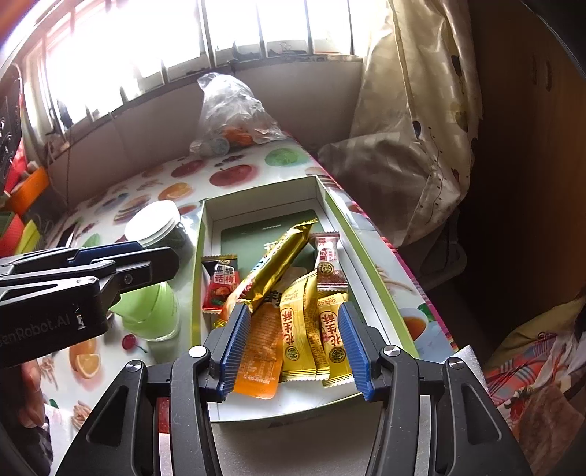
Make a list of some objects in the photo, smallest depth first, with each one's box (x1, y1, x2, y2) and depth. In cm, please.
1. yellow snack packet: [318, 293, 353, 387], 13.5 cm
2. yellow snack packet: [280, 271, 329, 381], 14.1 cm
3. orange snack packet: [234, 267, 306, 399], 14.8 cm
4. green plastic cup: [110, 282, 180, 342], 15.0 cm
5. gold snack wrapper: [215, 219, 317, 327], 17.2 cm
6. red snack packet: [202, 254, 240, 313], 20.2 cm
7. jar with white lid: [125, 200, 193, 264], 20.5 cm
8. clear plastic bag: [190, 72, 286, 151], 40.2 cm
9. beige curtain: [319, 0, 482, 246], 48.2 cm

